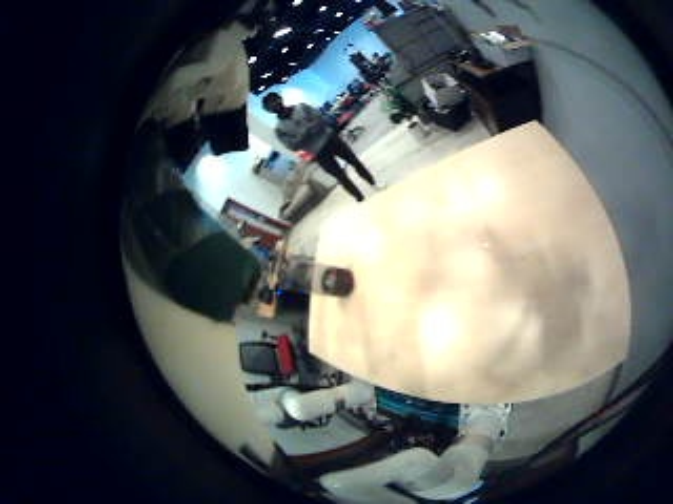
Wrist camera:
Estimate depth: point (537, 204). Around 321 millimeters.
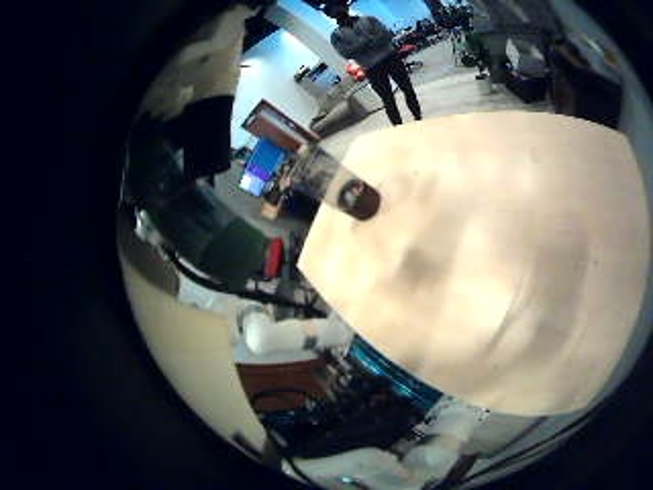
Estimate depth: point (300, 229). Around 2378 millimeters.
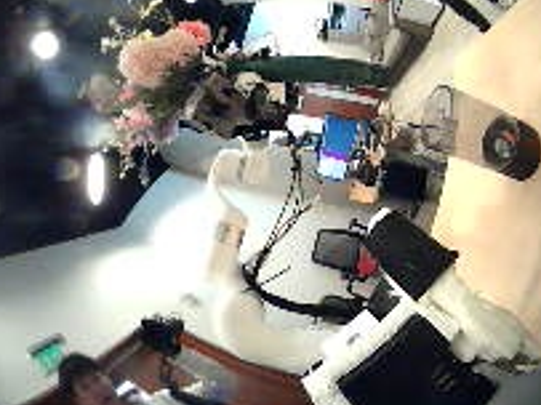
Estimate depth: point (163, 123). Around 307 millimeters.
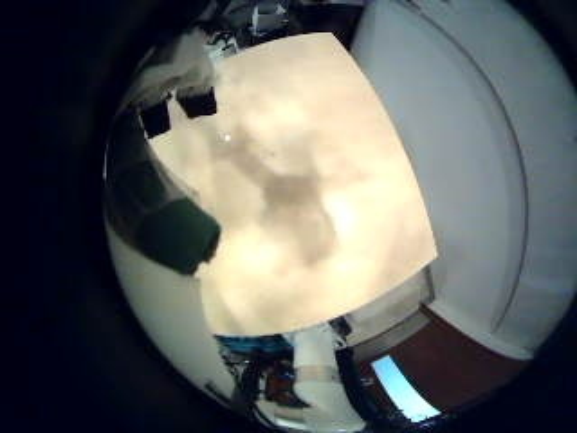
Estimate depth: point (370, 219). Around 255 millimeters.
